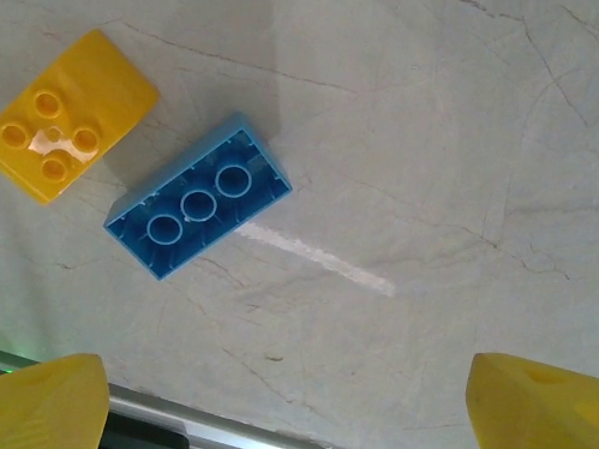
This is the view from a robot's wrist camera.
- If the left and right halves of the photo were swapped, would the yellow lego brick near (91, 96) end up in the left half?
- no
- If a right-to-left scan line sweeps across the photo, does it pass the gripper before or after the yellow lego brick near (91, 96)?
- before
